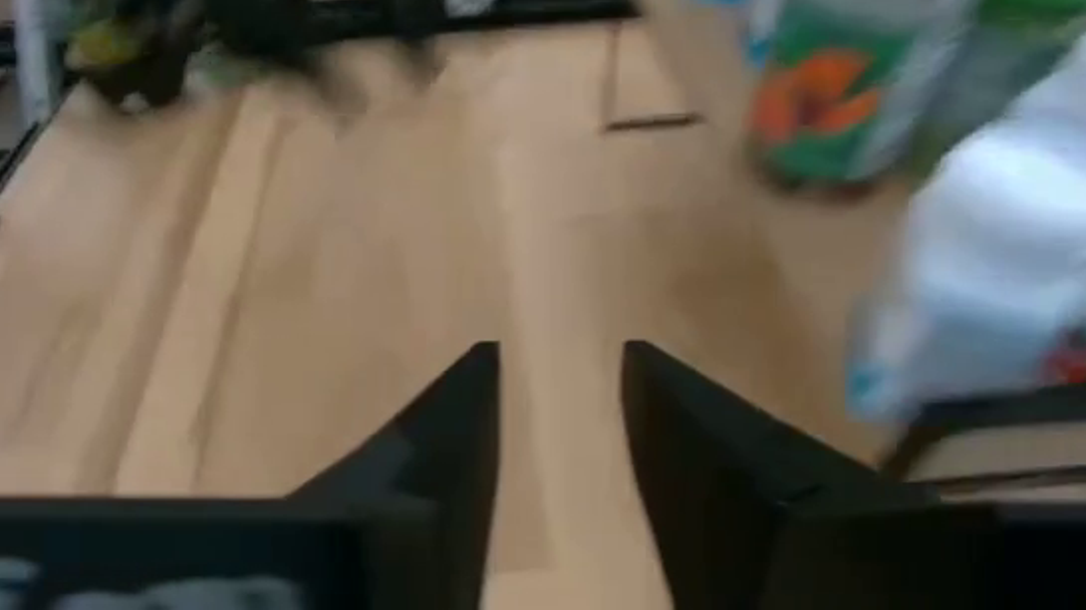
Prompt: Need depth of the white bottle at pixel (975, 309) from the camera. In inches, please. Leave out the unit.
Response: 6.4

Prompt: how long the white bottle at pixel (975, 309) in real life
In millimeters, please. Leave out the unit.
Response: 72

